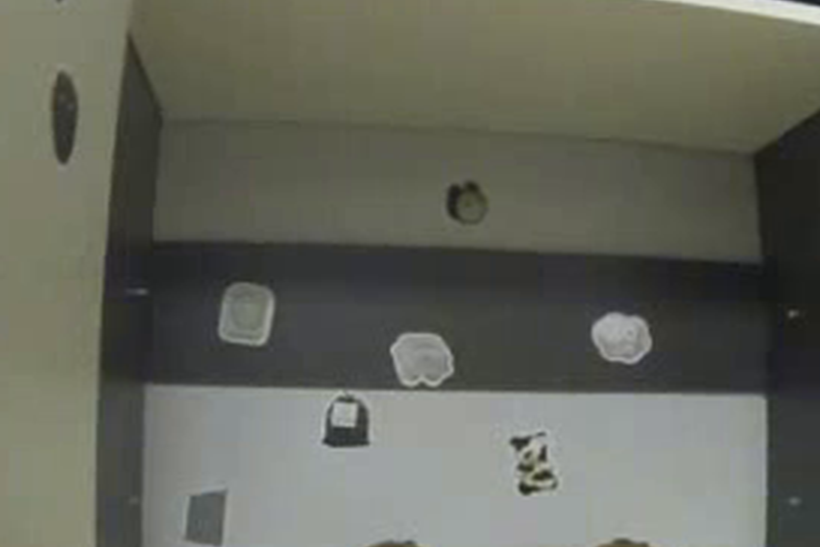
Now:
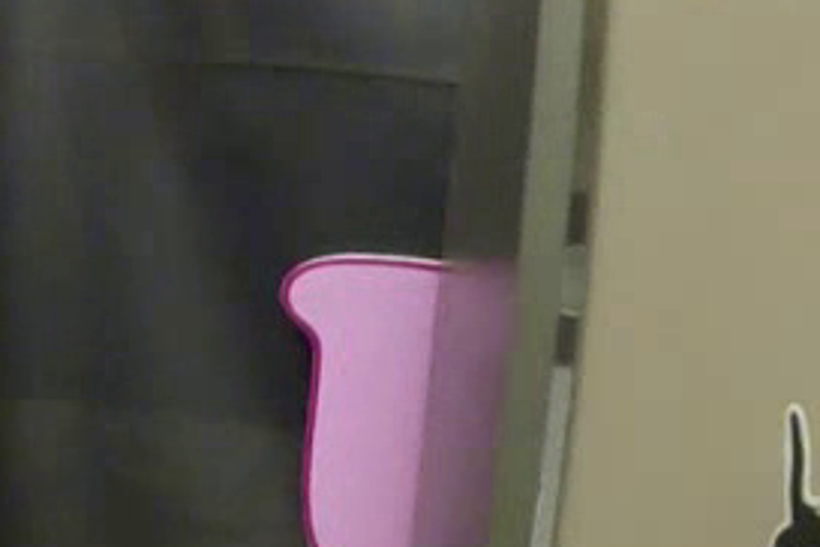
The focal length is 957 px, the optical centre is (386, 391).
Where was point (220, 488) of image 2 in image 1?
out of view
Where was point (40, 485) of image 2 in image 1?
out of view
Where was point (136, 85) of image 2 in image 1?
out of view
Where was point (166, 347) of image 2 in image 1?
out of view
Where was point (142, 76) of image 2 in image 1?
out of view
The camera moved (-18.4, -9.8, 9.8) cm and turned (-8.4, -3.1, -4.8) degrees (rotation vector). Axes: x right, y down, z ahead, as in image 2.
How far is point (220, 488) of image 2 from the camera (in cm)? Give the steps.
In image 1: out of view, so can't triangulate
Estimated depth ~ 69.4 cm
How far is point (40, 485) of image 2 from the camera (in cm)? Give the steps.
In image 1: out of view, so can't triangulate
Estimated depth ~ 67.8 cm
